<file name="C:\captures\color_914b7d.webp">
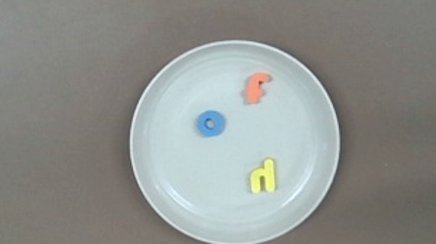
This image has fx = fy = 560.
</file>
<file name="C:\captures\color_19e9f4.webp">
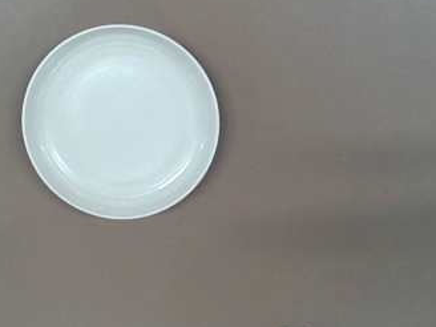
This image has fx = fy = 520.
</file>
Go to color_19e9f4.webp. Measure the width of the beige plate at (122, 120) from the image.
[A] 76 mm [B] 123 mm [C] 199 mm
[C] 199 mm
